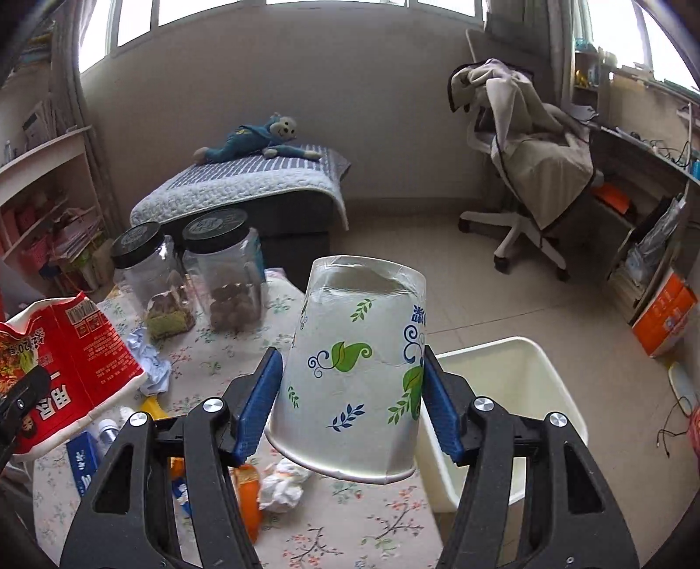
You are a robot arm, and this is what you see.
Prompt: distance from camera to the surface at x=354, y=128? No need to be exact. Don't use digits.
Response: forty inches

Prompt: Which one is farther, camera-wise: the surface at x=145, y=313 or the surface at x=525, y=108?
Response: the surface at x=525, y=108

Prompt: Between the surface at x=532, y=248 and the surface at x=565, y=377, how far is it? No need to be exact. Don't use digits.
Response: twenty-nine inches

Prompt: How far does the surface at x=439, y=201 sit from the surface at x=515, y=223? No need to be exact. Don't use digits.
Response: sixteen inches

Prompt: how far between the surface at x=525, y=108 and the surface at x=354, y=128
No need to be exact. Don't use digits.
Response: twenty-eight inches

Prompt: Estimate the camera's range to the surface at x=439, y=201. No need to be exact. Don't use digits.
Response: fifty-one inches

